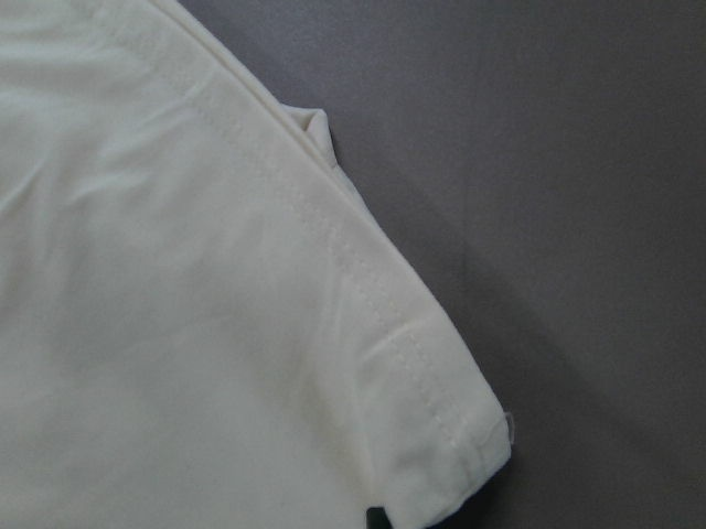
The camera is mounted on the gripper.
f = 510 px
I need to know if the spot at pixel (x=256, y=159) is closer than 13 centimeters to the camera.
no

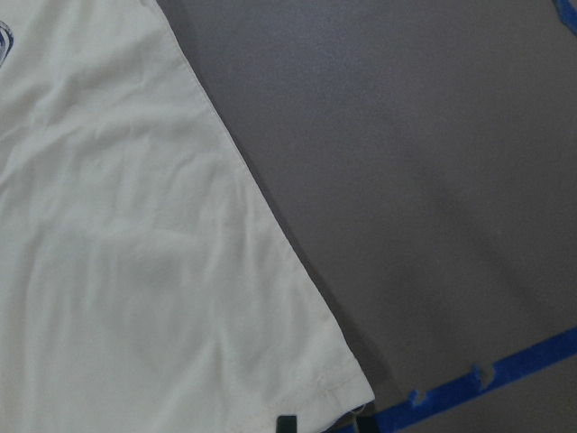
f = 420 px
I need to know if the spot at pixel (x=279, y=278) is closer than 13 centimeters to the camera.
no

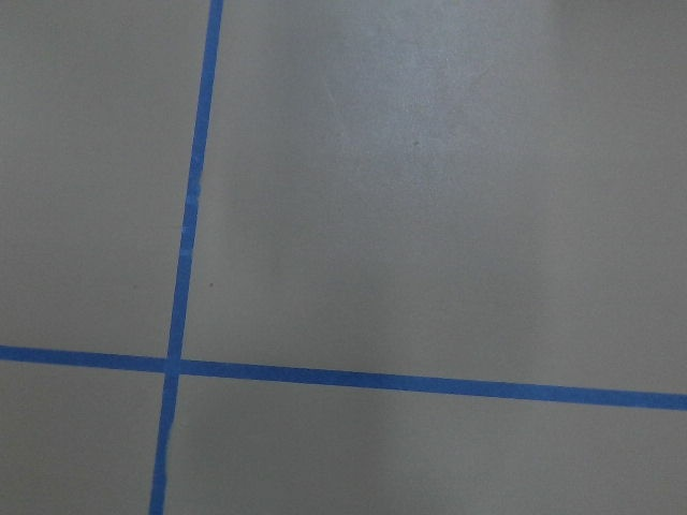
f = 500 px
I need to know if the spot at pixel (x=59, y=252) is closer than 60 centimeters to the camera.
yes

